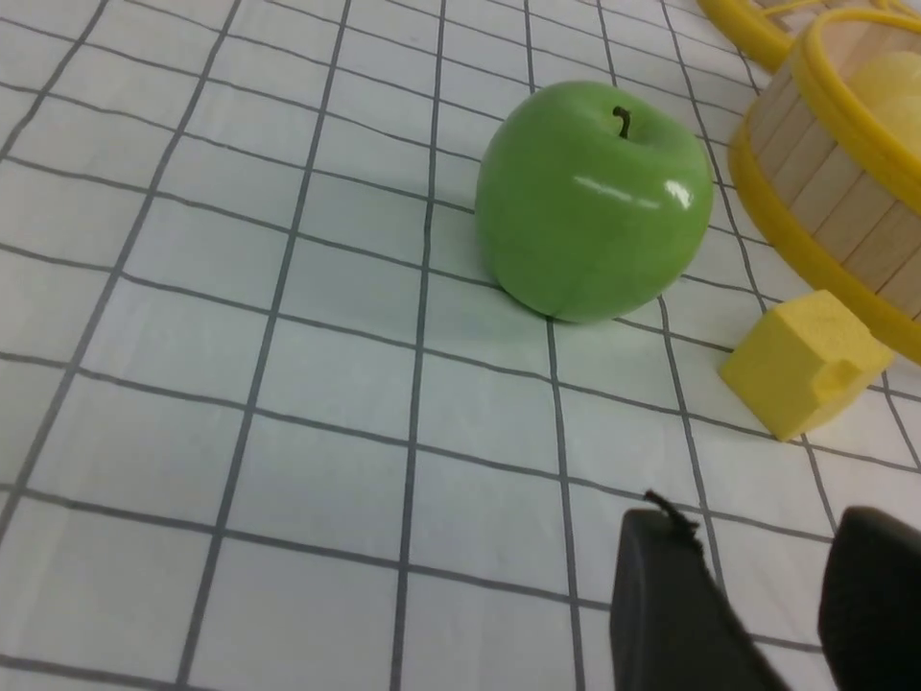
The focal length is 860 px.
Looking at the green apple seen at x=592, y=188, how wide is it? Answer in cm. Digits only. 7.6
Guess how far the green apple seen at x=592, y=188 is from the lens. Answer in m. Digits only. 0.264
